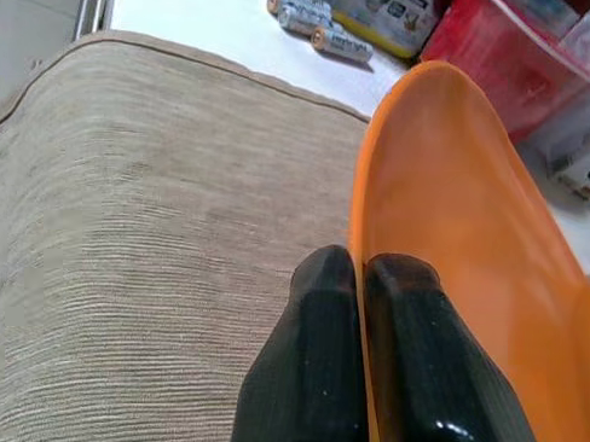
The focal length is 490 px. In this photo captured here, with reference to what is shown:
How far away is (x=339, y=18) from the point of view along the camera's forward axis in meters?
0.373

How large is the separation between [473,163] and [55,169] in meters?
0.163

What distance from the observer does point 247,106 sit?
237mm

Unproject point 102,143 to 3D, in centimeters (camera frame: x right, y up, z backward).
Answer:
(-7.0, 2.8, -18.1)

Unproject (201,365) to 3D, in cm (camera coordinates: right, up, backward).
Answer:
(-2.6, -4.1, -13.8)

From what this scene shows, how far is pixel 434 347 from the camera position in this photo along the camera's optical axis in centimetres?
6.6

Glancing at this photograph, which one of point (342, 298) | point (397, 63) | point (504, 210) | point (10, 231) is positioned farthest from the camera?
point (397, 63)

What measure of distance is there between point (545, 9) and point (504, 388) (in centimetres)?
40.6

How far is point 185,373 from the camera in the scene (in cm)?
13.5

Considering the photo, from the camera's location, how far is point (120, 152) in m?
0.180

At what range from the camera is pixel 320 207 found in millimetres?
210

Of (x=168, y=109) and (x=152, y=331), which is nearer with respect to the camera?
(x=152, y=331)

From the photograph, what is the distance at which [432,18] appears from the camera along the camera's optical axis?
370 millimetres

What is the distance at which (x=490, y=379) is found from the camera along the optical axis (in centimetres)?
6.3

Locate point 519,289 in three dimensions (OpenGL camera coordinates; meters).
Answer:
(0.105, -0.032, -0.223)

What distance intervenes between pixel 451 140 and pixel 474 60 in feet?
0.571

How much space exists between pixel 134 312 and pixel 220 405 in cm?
3.6

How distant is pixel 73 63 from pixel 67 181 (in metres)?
0.075

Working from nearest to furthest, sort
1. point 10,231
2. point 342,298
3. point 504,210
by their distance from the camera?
1. point 342,298
2. point 10,231
3. point 504,210

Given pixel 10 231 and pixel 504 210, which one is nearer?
pixel 10 231

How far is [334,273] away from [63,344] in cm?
8.4

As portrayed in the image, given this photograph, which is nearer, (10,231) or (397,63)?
(10,231)

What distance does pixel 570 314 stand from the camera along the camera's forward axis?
0.785 ft
